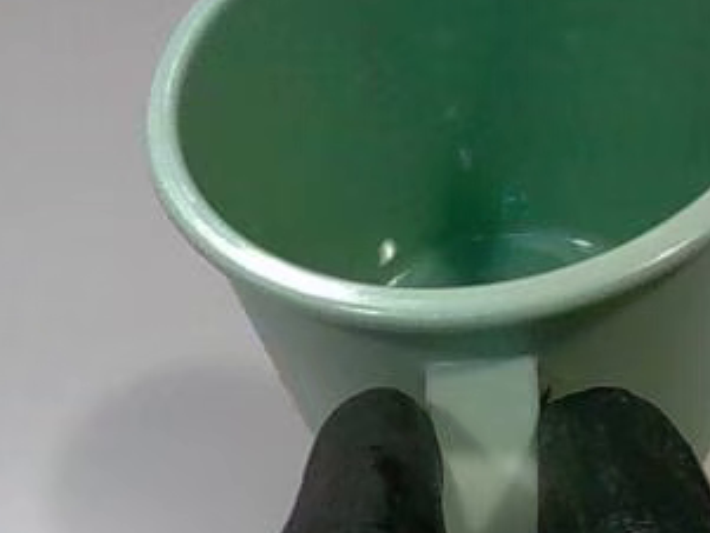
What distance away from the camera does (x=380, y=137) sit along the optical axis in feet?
0.549

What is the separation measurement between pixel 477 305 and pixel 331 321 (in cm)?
1.5

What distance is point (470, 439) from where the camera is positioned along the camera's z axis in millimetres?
88

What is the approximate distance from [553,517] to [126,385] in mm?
223

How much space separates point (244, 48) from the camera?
0.139 meters

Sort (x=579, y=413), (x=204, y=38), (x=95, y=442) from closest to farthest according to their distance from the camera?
(x=579, y=413)
(x=204, y=38)
(x=95, y=442)

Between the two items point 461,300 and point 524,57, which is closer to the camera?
point 461,300

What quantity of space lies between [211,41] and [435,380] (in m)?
0.063

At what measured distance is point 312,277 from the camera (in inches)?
3.86

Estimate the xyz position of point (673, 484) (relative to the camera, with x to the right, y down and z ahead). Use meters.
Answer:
(0.024, 0.016, 0.069)

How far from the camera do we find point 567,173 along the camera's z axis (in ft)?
0.573

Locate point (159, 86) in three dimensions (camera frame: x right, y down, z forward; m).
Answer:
(-0.024, -0.022, 0.123)

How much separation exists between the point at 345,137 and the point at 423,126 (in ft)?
0.051

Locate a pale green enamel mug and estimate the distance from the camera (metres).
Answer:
(489,161), 0.177 metres

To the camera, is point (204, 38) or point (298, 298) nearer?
point (298, 298)

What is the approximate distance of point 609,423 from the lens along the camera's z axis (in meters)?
0.078

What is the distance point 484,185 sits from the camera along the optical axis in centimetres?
18.2

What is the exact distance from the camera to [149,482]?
251mm
